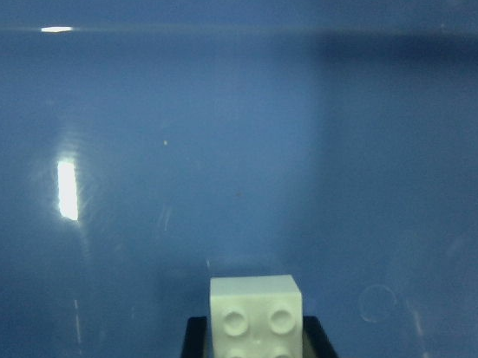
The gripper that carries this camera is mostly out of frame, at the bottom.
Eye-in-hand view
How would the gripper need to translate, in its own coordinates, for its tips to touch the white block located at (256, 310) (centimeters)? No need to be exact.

0 cm right, 2 cm up and 2 cm back, gripper frame.

